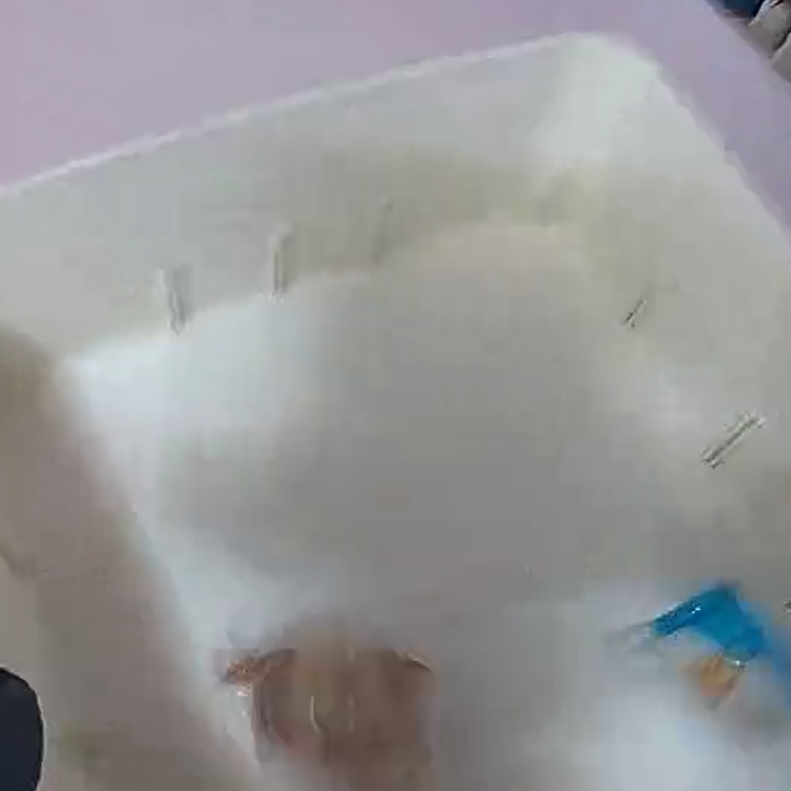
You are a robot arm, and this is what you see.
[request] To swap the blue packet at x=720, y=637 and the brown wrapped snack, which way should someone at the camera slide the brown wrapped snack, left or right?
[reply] right
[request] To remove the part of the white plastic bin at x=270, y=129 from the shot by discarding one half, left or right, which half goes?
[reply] left
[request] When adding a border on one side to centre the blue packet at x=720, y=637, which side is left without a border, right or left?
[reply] left
